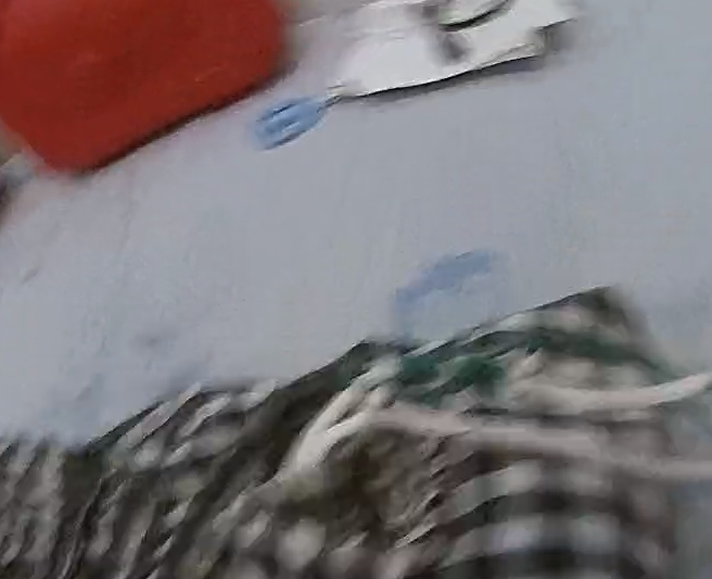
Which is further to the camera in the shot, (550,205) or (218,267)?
(218,267)

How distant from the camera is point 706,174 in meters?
0.306

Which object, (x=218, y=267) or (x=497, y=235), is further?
(x=218, y=267)

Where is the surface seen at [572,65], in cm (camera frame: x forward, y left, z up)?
(41.6, -14.7, 15.4)

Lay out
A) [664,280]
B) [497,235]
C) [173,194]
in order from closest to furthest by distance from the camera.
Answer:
[664,280], [497,235], [173,194]

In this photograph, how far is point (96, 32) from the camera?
497 mm

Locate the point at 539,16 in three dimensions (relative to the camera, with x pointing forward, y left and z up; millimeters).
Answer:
(423, -130, 191)

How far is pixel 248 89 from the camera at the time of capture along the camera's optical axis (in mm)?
590

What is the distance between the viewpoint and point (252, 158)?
0.493 meters

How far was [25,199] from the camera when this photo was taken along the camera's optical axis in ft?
2.219

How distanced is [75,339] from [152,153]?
225mm

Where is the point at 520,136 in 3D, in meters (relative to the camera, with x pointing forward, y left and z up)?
(0.381, -0.098, 0.093)

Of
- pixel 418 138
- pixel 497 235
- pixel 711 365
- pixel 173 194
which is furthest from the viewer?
pixel 173 194

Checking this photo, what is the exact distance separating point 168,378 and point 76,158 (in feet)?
1.152

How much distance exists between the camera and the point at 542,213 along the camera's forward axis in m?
0.331

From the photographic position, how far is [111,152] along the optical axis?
0.608 m

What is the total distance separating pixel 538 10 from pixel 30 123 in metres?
0.447

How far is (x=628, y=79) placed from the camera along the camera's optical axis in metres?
0.384

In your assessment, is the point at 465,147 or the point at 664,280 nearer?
the point at 664,280

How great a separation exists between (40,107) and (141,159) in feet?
0.353

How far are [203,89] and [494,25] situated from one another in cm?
25.6

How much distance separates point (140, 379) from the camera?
14.41 inches

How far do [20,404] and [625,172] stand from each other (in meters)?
0.399
